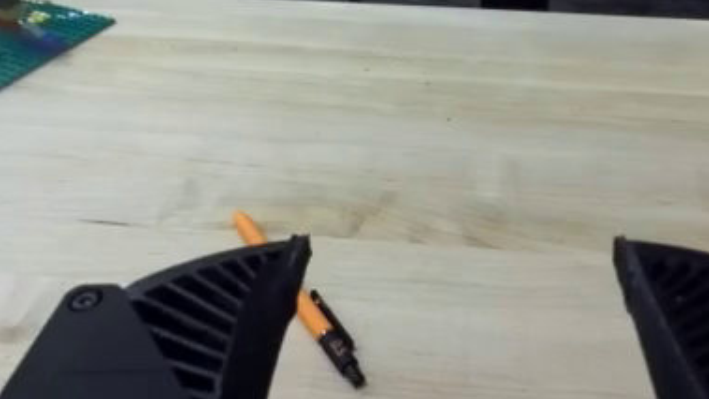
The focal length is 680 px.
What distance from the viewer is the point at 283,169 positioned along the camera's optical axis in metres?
0.466

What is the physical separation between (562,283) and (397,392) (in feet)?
0.367

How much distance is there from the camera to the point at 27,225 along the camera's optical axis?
1.456ft

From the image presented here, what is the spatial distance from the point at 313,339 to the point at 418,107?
0.219 m

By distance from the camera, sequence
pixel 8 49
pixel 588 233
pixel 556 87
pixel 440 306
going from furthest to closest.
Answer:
pixel 8 49 > pixel 556 87 > pixel 588 233 > pixel 440 306

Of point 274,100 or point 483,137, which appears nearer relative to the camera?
point 483,137

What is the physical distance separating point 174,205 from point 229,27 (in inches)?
9.49

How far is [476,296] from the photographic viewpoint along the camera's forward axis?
0.369 metres

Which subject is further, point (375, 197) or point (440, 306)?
point (375, 197)

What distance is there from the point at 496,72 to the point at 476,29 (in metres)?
0.077

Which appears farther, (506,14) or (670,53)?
(506,14)

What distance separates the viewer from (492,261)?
0.387 m

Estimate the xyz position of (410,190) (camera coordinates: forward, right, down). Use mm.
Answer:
(441, 37, -6)

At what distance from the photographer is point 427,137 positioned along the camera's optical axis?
48.2cm

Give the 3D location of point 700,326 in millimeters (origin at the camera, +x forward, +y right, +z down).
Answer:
(131, 70, 26)

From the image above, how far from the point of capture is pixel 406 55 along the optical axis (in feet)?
1.881

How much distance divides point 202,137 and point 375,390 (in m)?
0.246

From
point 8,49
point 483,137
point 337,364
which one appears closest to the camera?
point 337,364

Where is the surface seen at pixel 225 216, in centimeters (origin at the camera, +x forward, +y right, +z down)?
(43.7, -7.8, 1.0)

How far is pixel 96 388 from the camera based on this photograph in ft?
0.416

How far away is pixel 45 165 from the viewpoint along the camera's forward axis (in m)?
0.490

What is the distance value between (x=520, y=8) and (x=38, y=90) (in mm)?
1145

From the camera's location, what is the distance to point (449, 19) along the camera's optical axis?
0.617m
